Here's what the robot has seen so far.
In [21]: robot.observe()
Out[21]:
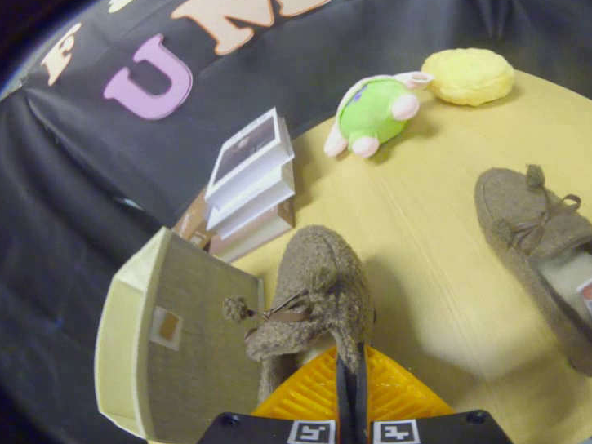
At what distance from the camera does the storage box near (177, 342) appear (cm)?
21.0
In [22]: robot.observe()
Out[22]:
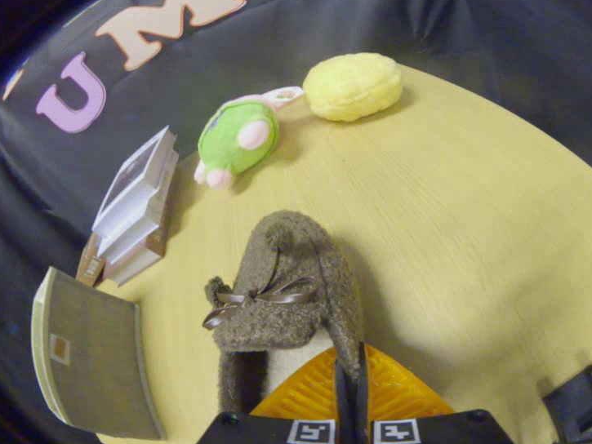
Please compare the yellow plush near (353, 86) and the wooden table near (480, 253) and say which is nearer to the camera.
wooden table
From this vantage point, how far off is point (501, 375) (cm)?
13.0
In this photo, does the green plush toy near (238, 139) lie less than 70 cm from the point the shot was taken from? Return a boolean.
True
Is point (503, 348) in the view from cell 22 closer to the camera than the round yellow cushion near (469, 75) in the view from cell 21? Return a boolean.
True
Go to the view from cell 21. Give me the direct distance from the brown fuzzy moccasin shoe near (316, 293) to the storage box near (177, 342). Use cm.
16.5
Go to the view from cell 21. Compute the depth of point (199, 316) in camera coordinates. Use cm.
25.2
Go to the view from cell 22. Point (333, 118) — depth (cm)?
39.9
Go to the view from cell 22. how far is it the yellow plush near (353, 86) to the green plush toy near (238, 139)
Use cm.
18.8
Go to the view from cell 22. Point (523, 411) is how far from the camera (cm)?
9.7
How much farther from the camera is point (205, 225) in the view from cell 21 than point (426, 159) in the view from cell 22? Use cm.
20.1
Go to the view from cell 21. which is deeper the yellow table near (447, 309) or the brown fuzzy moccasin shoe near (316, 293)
yellow table
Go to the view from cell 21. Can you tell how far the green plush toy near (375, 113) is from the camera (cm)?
36.7
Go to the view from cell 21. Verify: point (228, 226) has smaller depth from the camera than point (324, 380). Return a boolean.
False
